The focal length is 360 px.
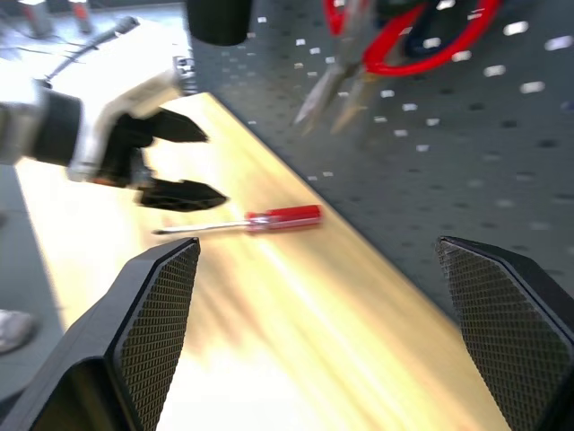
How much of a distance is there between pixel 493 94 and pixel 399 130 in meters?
0.08

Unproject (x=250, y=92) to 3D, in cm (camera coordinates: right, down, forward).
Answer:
(-4.3, -16.5, 47.4)

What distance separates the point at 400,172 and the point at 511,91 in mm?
113

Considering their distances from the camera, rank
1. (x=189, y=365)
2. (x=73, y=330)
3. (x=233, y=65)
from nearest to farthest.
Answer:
(x=73, y=330) < (x=189, y=365) < (x=233, y=65)

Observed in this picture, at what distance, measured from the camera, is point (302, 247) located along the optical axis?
37.9 centimetres

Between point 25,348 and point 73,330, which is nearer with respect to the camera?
point 73,330

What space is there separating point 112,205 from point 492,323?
0.41 metres

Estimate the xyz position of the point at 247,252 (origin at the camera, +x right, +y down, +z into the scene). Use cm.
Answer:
(-3.8, 3.9, 37.2)

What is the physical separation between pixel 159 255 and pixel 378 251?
1.064ft

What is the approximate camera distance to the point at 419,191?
29.4 cm

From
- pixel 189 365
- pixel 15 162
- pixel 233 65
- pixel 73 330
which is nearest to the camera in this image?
pixel 73 330

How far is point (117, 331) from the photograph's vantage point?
0.201 ft

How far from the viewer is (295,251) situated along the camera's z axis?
0.38 meters

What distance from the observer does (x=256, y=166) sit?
0.47 metres

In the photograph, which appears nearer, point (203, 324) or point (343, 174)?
point (203, 324)

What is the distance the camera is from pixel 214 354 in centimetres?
29.8

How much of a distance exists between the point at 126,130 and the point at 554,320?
245 millimetres

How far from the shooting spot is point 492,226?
9.83 inches

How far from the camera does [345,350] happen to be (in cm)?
30.4

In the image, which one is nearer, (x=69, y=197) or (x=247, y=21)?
(x=247, y=21)

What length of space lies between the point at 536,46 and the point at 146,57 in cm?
21.4

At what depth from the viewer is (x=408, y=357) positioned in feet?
0.99

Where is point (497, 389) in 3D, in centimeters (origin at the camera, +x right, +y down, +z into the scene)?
(4.7, 3.8, 7.7)
